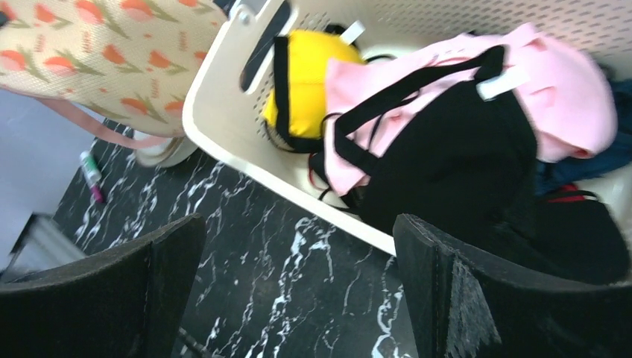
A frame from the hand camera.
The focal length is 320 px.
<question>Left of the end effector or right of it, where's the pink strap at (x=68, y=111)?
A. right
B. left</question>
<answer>B</answer>
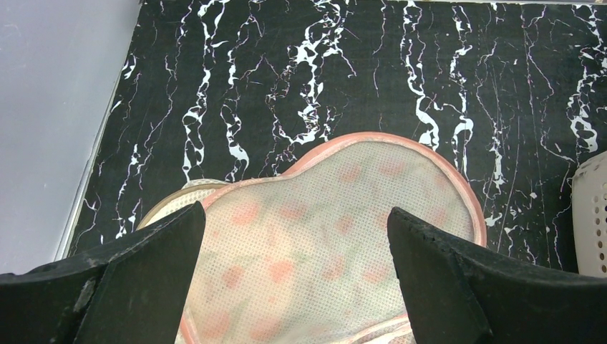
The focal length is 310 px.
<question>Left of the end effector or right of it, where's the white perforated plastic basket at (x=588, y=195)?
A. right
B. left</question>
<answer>A</answer>
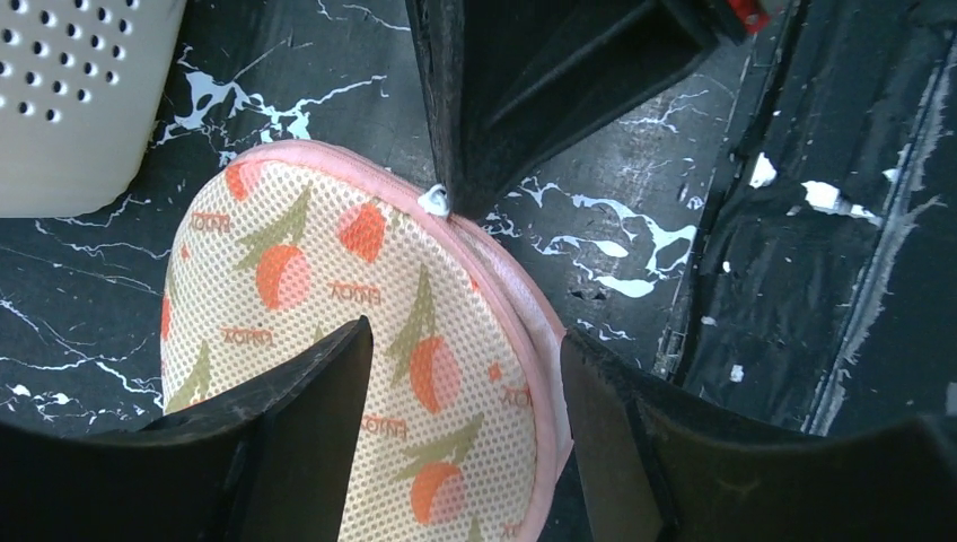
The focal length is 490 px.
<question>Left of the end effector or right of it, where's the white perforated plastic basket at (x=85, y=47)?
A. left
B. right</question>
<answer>A</answer>
